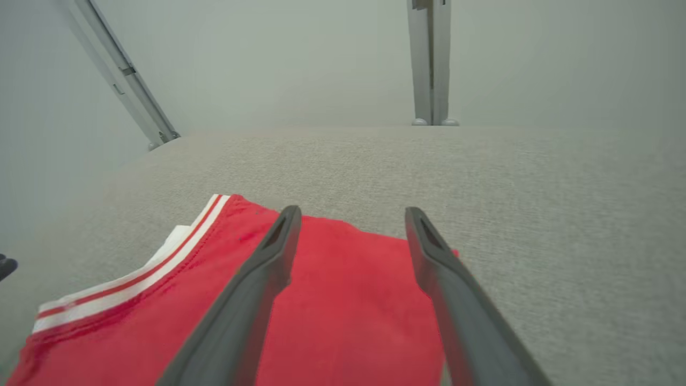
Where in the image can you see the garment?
(343, 300)

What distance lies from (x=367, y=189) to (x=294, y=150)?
0.525 feet

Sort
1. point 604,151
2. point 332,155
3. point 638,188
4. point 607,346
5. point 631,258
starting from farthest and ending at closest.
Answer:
point 332,155 > point 604,151 > point 638,188 > point 631,258 > point 607,346

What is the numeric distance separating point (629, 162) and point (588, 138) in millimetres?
53

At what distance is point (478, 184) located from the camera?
0.791ft

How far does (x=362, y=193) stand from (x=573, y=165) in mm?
193

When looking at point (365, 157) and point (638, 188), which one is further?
point (365, 157)

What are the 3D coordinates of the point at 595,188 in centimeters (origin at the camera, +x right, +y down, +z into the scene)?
(20.0, -0.2, 20.3)

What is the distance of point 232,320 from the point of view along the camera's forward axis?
65 millimetres

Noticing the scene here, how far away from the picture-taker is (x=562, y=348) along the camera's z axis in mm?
128

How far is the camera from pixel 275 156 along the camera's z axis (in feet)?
1.282

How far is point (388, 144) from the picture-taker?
35.3 centimetres

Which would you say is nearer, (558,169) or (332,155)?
(558,169)

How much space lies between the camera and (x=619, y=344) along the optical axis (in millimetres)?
122

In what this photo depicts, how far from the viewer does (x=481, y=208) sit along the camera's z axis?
0.215m

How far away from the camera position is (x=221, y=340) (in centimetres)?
6.1

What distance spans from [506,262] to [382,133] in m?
0.242

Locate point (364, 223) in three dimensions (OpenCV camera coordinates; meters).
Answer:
(0.020, 0.029, 0.236)
